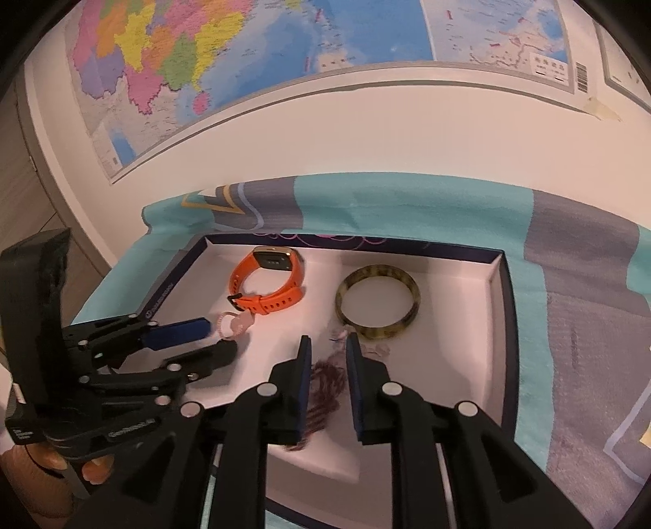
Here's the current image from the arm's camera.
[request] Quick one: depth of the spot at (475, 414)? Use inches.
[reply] 2.1 inches
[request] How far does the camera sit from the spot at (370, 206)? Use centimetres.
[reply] 24.7 centimetres
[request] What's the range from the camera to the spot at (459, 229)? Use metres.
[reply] 0.218 metres
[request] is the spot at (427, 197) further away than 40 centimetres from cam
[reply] no
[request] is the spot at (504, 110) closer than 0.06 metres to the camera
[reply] no
